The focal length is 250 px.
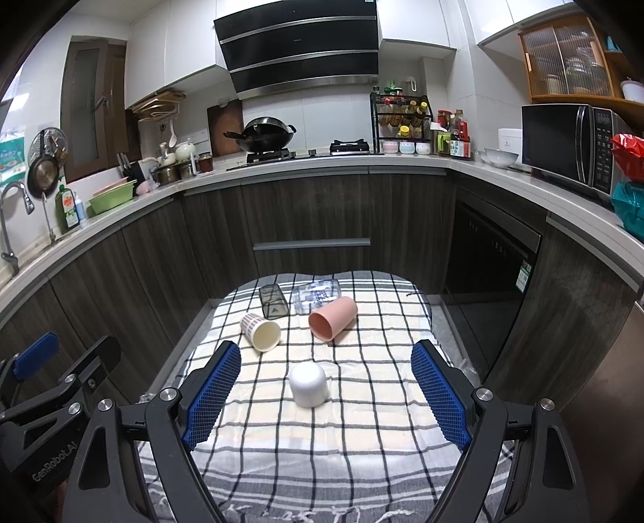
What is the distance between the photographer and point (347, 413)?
0.38 metres

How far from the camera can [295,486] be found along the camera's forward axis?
27.8 cm

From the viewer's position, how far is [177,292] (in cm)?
112.8

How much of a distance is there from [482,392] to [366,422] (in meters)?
0.36

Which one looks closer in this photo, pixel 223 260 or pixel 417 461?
pixel 417 461

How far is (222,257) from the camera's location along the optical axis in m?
1.28

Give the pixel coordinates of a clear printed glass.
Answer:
(316, 296)

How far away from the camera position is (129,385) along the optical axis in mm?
710

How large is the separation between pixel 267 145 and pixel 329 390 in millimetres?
1227

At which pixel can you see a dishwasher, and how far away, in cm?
(491, 258), 70.8 cm

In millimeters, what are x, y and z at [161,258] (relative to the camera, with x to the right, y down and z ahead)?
(-790, -88, 1002)

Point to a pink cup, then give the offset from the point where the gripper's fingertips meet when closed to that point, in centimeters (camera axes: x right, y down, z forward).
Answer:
(332, 318), offset (1.3, 5.2, 39.4)

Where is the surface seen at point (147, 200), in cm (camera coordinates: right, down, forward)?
(-79.1, -34.1, 85.6)

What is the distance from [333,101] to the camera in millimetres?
1287

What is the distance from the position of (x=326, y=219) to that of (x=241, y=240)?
0.46 m

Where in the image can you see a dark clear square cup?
[274,301]

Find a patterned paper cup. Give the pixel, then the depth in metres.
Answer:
[260, 331], 0.511 metres

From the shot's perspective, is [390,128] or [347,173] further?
[390,128]

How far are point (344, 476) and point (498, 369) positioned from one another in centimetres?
64.8

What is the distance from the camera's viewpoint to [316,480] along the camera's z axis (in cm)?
28.6

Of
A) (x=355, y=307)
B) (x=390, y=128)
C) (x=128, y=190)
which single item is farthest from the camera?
(x=390, y=128)

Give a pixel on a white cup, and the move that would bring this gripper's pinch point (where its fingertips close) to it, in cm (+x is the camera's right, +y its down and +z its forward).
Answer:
(308,384), offset (-3.0, 13.9, 24.7)

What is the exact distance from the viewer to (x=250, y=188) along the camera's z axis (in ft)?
3.52
